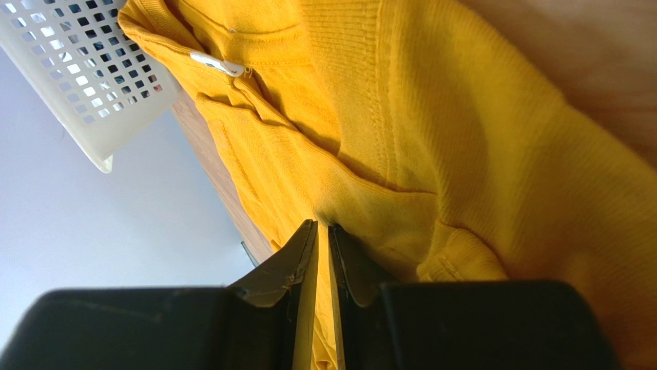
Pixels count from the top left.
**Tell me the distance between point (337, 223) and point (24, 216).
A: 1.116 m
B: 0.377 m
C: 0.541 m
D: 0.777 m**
D

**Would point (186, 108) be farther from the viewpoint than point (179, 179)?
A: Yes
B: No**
B

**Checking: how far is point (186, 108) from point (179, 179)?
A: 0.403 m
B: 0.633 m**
A

